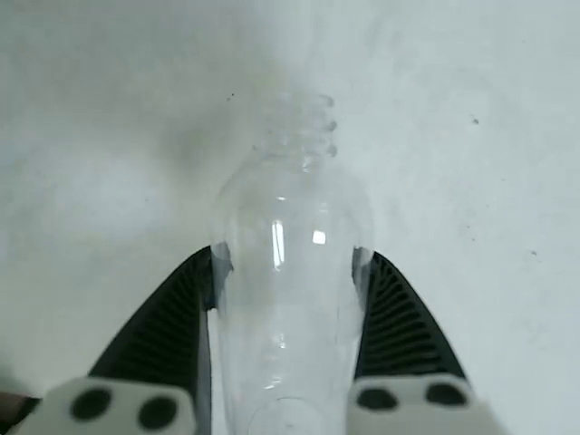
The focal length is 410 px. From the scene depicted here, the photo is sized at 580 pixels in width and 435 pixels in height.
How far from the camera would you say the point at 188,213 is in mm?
152

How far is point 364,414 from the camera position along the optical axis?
7.4 centimetres

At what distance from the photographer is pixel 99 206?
15.0 cm

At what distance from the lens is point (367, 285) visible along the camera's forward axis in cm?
12.5

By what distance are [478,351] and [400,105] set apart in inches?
4.63

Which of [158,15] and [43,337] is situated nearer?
[158,15]

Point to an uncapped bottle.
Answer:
(287, 273)

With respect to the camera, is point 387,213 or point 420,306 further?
point 387,213

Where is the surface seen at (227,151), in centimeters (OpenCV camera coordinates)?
(-2.5, -2.3, 14.4)

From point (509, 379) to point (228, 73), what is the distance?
18.3 cm

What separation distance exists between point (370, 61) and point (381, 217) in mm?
57

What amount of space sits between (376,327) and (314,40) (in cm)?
9.0

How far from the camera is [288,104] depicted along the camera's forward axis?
13.8cm

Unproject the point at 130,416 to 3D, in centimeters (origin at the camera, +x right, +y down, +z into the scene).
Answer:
(-2.9, 3.4, 7.0)

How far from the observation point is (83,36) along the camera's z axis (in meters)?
0.127

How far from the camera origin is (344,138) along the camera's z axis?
143 mm

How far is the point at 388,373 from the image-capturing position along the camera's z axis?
0.087 meters
